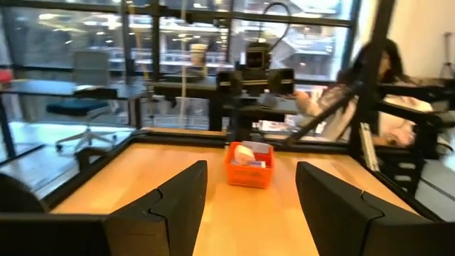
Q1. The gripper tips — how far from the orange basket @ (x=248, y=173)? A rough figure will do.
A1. ~41 cm

